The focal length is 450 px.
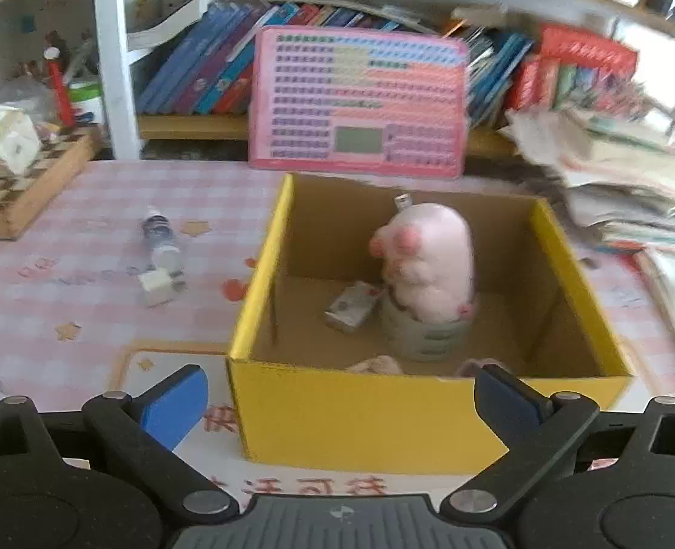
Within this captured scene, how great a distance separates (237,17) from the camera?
0.626 metres

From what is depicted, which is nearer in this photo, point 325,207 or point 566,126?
point 325,207

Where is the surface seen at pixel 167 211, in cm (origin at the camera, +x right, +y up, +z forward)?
(-22.3, 8.1, 56.0)

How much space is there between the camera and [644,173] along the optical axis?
0.528 metres

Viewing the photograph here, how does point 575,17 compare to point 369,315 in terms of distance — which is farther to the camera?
point 575,17

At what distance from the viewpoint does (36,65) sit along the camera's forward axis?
0.712 m

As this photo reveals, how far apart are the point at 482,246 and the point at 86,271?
42.9 centimetres

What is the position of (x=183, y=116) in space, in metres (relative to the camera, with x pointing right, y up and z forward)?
(-0.268, 0.271, 0.718)

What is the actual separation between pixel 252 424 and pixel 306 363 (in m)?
0.115

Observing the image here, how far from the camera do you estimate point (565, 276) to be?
0.334 m

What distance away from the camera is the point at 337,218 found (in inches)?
16.71

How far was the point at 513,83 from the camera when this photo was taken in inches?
27.12

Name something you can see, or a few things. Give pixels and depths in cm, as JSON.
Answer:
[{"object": "yellow cardboard box", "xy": [354, 423], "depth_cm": 26.4}, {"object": "grey roll", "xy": [424, 338], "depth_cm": 37.6}, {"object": "small packet", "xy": [351, 308], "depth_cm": 42.2}, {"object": "white plug adapter", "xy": [155, 286], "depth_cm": 41.5}, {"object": "small bottle", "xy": [160, 238], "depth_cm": 46.3}, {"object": "pink plush pig", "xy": [430, 262], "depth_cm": 35.3}]

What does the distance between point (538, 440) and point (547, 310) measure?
1.067ft

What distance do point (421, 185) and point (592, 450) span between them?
0.611 metres

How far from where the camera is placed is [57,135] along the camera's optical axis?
2.090ft

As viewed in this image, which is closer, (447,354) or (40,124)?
(447,354)

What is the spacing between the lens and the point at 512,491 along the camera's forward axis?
5.7cm
